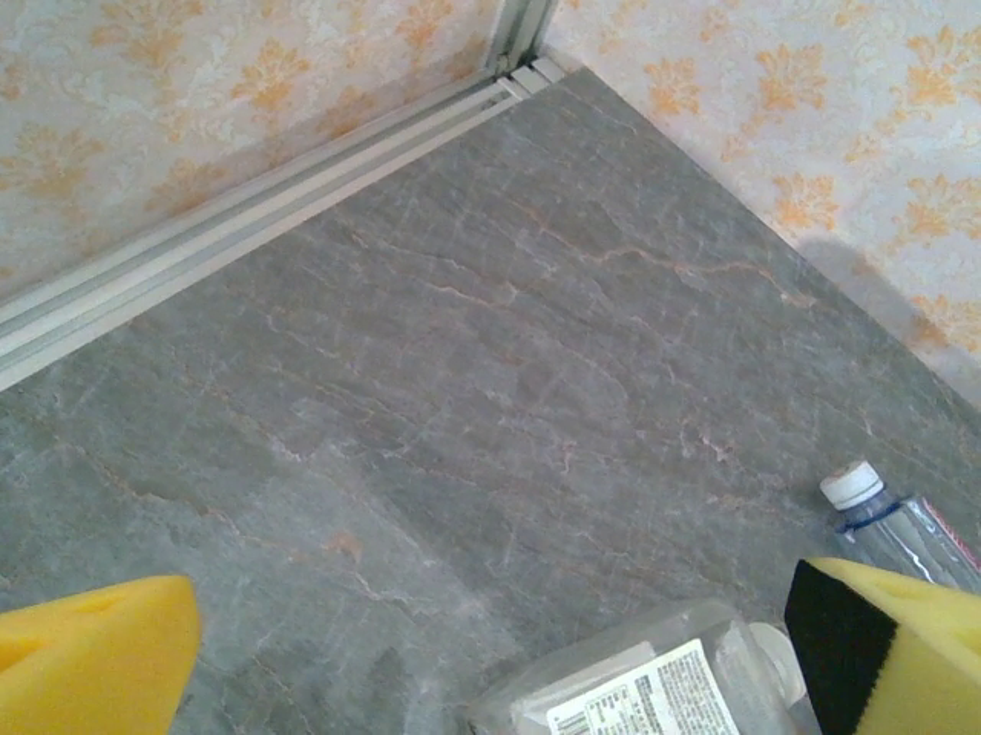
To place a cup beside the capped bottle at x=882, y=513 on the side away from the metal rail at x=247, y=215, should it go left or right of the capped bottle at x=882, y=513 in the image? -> Right.
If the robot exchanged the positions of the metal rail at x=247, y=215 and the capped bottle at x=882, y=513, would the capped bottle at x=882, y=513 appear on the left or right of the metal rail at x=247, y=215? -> Left.
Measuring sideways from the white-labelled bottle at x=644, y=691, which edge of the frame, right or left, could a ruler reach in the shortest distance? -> Right.
